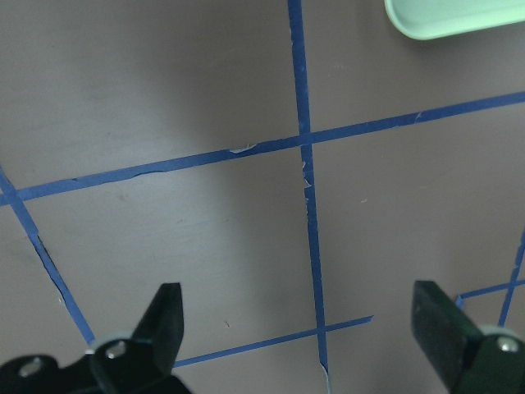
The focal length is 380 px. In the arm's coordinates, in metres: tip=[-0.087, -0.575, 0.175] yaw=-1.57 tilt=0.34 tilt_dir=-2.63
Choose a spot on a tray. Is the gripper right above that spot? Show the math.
Tray: pixel (451, 16)
Going straight down, the gripper lands at: (248, 140)
Error right in the image ≈ 0.158 m
Error up in the image ≈ 0.086 m
Image right, in the arm's axes = (cos(yaw), sin(yaw)) = (cos(-1.57), sin(-1.57)) = (0.001, -1.000)
Image up, in the arm's axes = (-sin(yaw), cos(yaw)) = (1.000, 0.001)
Move = error right × image right + error up × image up = 0.158 × (0.001, -1.000) + 0.086 × (1.000, 0.001) = (0.086, -0.158) m
Target = tip + move = (-0.087, -0.575) + (0.086, -0.158) = (-0.001, -0.733) m
Length of the move = √(0.086² + (-0.158)²) = 0.180 m
Lined up (within 0.02 m)? 0.180 ≥ 0.02, so no
